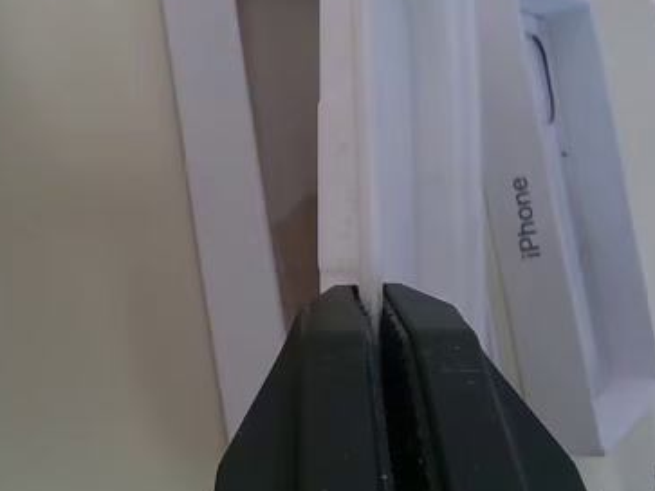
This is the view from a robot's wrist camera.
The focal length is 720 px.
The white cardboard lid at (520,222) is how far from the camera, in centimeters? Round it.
28 cm.

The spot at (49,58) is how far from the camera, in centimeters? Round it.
14 cm.

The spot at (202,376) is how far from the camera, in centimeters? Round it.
16 cm.

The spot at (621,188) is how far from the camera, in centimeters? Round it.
35 cm.

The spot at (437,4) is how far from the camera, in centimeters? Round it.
15 cm.

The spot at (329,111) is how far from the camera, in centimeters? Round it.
11 cm.

